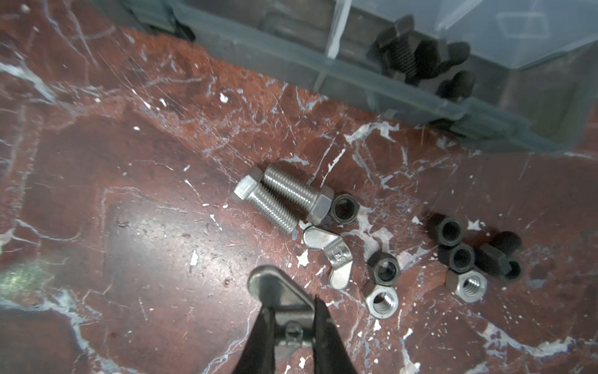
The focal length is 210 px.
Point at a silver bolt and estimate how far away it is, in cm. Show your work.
Pixel: (312, 200)
Endpoints: (263, 176), (328, 209)
Span in pixels = sqrt((328 - 263)^2 + (209 - 176)^2) = 73 px
Physical span ≈ 4.9 cm
Depth = focal length * physical span / span in pixels = 210 * 4.9 / 73 = 14.1 cm
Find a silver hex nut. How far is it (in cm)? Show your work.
Pixel: (468, 285)
Endpoints: (466, 272), (466, 302)
Span in pixels = 302 - 272 = 30 px
Physical span ≈ 2.3 cm
Depth = focal length * physical span / span in pixels = 210 * 2.3 / 30 = 16.1 cm
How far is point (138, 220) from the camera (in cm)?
15.5
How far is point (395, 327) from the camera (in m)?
0.17
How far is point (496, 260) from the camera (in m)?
0.15
